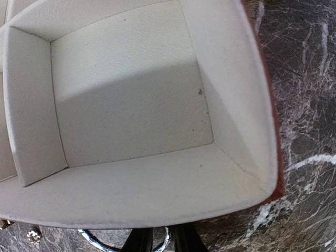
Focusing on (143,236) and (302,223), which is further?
(302,223)

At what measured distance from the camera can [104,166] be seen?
8.3 cm

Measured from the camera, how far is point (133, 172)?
0.064 m

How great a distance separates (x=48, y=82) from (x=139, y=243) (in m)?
0.093

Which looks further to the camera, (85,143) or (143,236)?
(85,143)

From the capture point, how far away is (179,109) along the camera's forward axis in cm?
8.4

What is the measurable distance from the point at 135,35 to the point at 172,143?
5.7 cm

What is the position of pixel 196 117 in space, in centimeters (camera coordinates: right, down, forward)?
(1.6, -0.4, 8.4)

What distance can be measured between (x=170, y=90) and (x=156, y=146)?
0.028 meters

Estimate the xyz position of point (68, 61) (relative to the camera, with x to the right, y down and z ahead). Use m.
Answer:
(-0.053, -0.036, 0.087)

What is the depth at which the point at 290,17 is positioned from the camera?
7.8cm

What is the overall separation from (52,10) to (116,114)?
6.2 centimetres

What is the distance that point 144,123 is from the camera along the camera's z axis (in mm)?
86

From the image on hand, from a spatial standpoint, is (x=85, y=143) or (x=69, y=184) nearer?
(x=69, y=184)

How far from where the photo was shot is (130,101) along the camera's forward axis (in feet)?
0.283

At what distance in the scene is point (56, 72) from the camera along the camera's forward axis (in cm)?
8.8

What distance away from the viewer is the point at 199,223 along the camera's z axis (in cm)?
9.5
